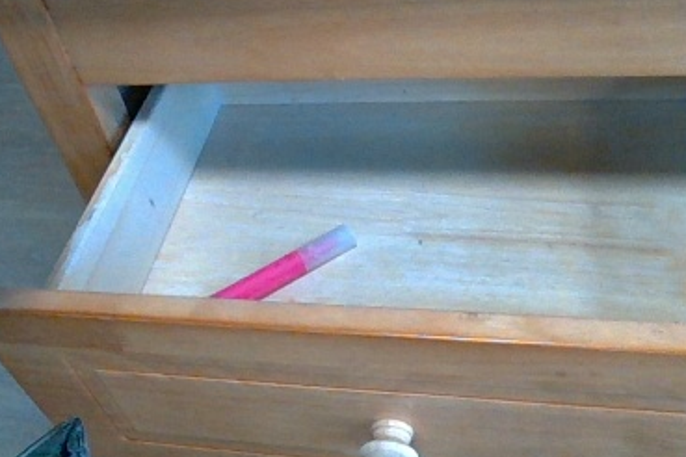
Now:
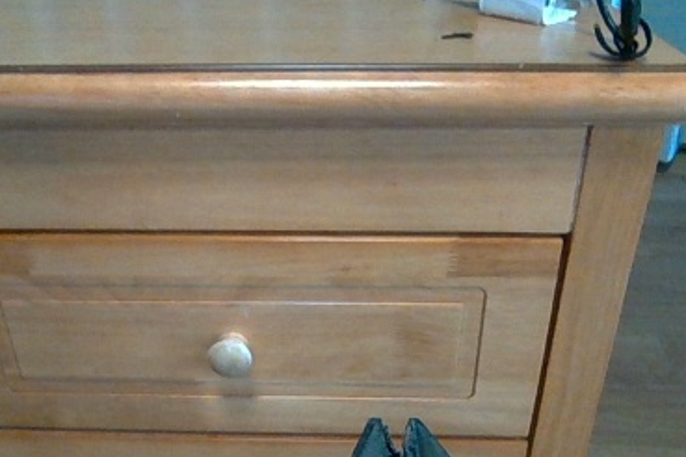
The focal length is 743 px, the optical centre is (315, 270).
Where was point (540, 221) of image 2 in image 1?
out of view
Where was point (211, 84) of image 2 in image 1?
out of view
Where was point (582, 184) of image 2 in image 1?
out of view
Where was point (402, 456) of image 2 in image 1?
on the gripper
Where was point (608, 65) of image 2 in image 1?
out of view
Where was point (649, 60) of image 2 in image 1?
out of view
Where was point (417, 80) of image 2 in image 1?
out of view
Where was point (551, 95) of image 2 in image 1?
out of view
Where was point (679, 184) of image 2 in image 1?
out of view
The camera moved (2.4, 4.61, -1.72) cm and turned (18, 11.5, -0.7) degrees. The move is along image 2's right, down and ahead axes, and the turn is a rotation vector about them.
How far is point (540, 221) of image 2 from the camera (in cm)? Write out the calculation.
In image 1: out of view, so can't triangulate
Depth: about 39.0 cm
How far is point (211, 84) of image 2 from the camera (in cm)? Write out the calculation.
In image 1: out of view, so can't triangulate
Depth: about 34.9 cm
